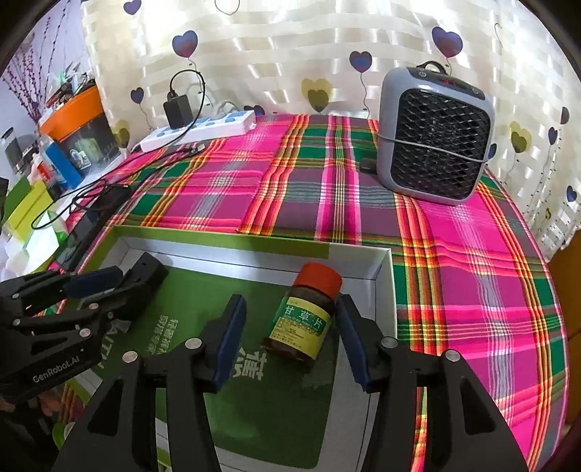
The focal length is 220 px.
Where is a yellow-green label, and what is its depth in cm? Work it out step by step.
Pixel: (301, 323)
Opposite edges: (275, 314), (324, 336)
Span in the image = sqrt((324 - 275)**2 + (336 - 314)**2) = 54 px
Physical span ~ 2.8 cm
Depth = focal length * physical span / span in the image = 220 * 2.8 / 54 = 11.4 cm
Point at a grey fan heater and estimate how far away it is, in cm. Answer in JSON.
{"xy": [436, 122], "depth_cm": 13.7}
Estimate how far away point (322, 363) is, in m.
0.116
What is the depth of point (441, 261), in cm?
15.1
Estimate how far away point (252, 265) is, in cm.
16.0
